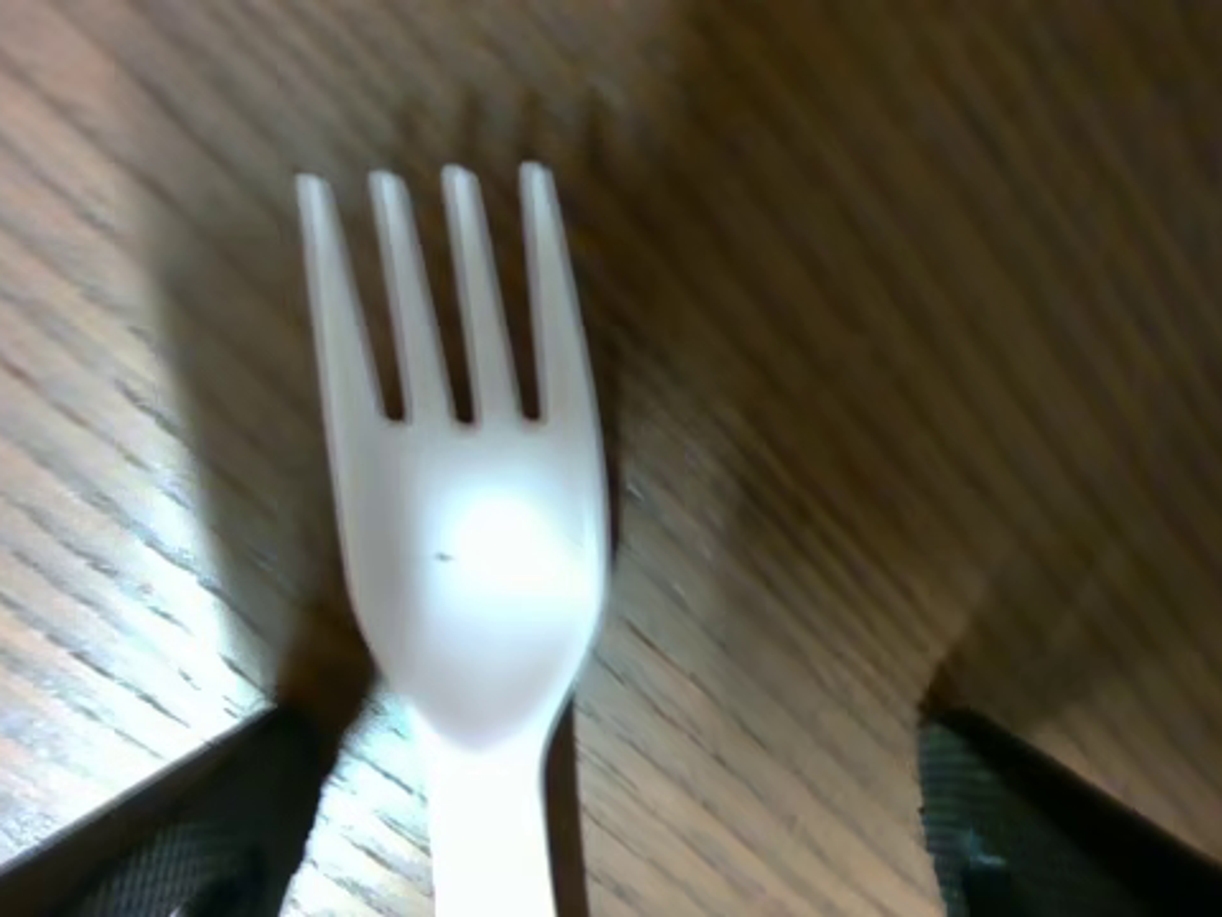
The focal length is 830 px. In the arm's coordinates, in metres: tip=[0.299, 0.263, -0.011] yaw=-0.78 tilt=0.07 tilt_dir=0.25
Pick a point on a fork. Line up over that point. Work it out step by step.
Fork: pixel (469, 497)
Where the gripper would land: (600, 742)
Gap right in the image ~ -0.013 m
Gap up in the image ~ 0.034 m
Image right, in the arm's axes = (cos(yaw), sin(yaw)) = (cos(-0.78), sin(-0.78)) = (0.711, -0.703)
Image up, in the arm's axes = (-sin(yaw), cos(yaw)) = (0.703, 0.711)
Move = gap right * image right + gap up * image up = -0.013 * (0.711, -0.703) + 0.034 * (0.703, 0.711) = (0.015, 0.033) m
New position = tip + move = (0.299, 0.263) + (0.015, 0.033) = (0.314, 0.296) m
Length of the move = sqrt(0.015**2 + 0.033**2) = 0.036 m
Lined up to begin with (within 0.02 m)? 0.036 >= 0.02, so no
